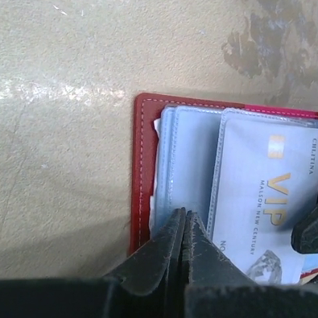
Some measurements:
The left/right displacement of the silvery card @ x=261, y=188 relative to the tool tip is 0.036 m right.
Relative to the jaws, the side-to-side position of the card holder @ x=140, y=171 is 0.020 m left.
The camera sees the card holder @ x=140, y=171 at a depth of 0.144 m.
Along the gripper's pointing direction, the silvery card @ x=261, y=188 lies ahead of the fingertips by 0.011 m.
